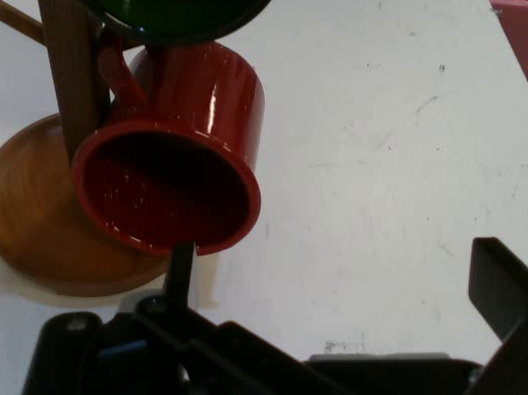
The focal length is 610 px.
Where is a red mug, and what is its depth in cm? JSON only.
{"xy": [164, 179], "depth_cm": 38.2}
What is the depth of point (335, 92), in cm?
50.7
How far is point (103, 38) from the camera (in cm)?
30.0
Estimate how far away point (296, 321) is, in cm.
36.6
